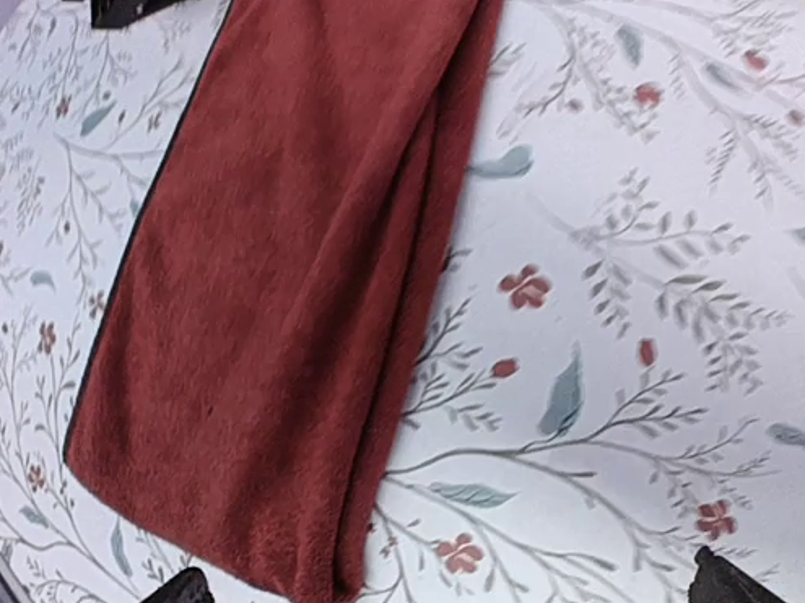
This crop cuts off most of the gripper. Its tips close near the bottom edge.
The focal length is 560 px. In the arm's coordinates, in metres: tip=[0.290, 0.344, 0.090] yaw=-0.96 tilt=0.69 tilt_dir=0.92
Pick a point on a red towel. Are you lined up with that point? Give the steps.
Red towel: pixel (236, 420)
Going straight down, the gripper lands at: (517, 525)
Gap right in the image ~ -0.099 m
Gap up in the image ~ 0.038 m
Image right, in the arm's axes = (cos(yaw), sin(yaw)) = (cos(-0.96), sin(-0.96)) = (0.574, -0.819)
Image up, in the arm's axes = (-sin(yaw), cos(yaw)) = (0.819, 0.574)
Move = gap right * image right + gap up * image up = -0.099 * (0.574, -0.819) + 0.038 * (0.819, 0.574) = (-0.026, 0.103) m
Goal = tip + move = (0.290, 0.344) + (-0.026, 0.103) = (0.264, 0.447) m
Length of the move = sqrt((-0.026)**2 + 0.103**2) = 0.106 m
Lined up (within 0.02 m)? 0.106 >= 0.02, so no
